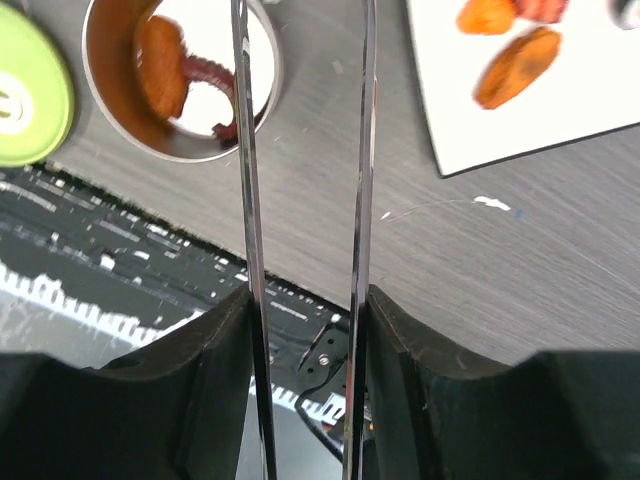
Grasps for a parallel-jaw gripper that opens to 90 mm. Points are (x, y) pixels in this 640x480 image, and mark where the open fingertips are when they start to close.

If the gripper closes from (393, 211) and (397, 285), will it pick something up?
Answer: No

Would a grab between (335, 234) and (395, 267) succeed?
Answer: No

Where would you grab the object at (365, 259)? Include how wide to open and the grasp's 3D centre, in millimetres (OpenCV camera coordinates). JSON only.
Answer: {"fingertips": [[359, 286], [360, 212]], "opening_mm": 70, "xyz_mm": [39, 6, 342]}

